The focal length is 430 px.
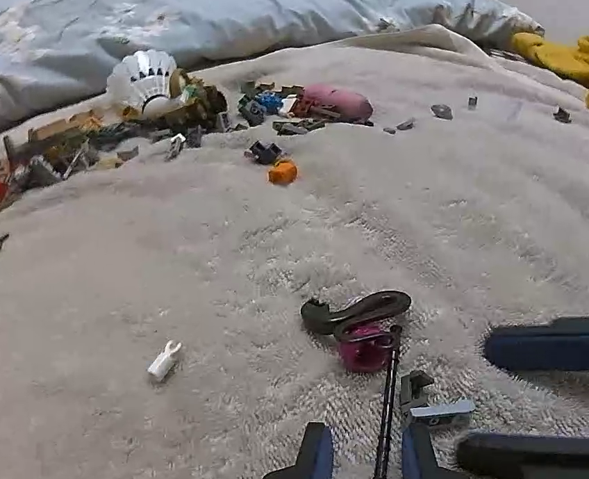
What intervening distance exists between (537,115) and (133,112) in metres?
0.39

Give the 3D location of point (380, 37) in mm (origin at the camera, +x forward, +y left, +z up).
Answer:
(576, -113, 303)

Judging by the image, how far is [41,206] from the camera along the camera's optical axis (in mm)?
230

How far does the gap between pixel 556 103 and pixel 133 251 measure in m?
0.47

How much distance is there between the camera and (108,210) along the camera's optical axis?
0.712ft

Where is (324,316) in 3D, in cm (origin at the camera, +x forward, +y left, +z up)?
(14.2, -1.0, -2.6)

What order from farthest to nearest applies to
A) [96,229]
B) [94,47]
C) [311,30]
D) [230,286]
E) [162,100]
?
[311,30] → [94,47] → [162,100] → [96,229] → [230,286]

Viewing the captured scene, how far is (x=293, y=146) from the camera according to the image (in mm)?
261

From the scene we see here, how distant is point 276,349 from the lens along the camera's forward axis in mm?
136

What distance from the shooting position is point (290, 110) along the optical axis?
1.142ft

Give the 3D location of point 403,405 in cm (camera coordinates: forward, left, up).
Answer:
(11.7, -3.2, -4.9)

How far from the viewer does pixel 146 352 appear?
136mm

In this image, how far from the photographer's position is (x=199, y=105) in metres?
0.31

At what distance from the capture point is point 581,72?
525 mm

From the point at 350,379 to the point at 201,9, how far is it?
549mm

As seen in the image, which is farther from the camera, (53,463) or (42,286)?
(42,286)

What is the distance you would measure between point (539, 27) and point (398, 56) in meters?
0.54

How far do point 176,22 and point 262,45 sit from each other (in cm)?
12.1

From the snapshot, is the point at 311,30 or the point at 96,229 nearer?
the point at 96,229

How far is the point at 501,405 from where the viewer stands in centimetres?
11.6

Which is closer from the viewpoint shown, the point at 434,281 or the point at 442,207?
the point at 434,281

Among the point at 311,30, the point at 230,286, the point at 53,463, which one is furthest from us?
the point at 311,30

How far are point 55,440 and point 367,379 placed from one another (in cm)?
10.2
